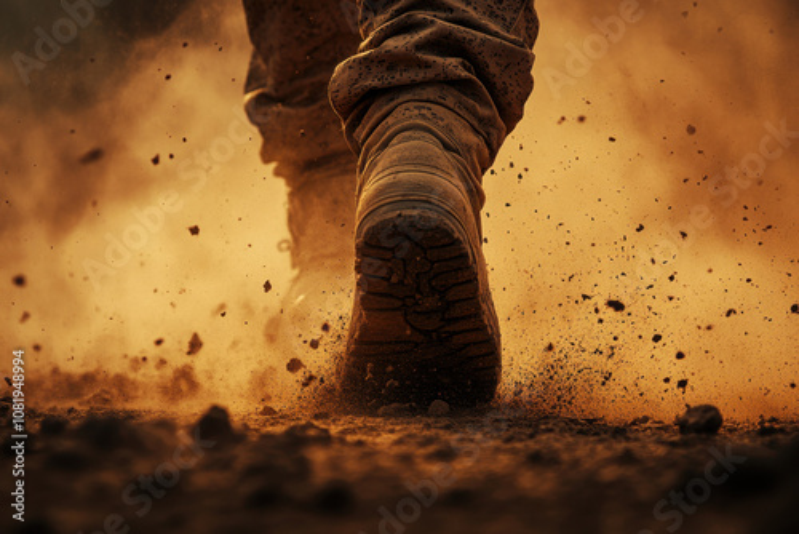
Operator: closer to camera: the rugged boot @ (422, 269) or the scattered rock @ (109, 434)?
Robot: the scattered rock
Operator: What is the longest measurement of the clump of dirt @ (700, 419)? A rough figure will do.
Robot: Estimated 3 cm.
Operator: Looking at the rugged boot @ (422, 269), how wide is it? A rough figure will do.
Robot: Roughly 10 cm.
Operator: How far is the clump of dirt @ (700, 419) from where the picture was taken? A rough figure will do.
Robot: Looks like 71 cm.
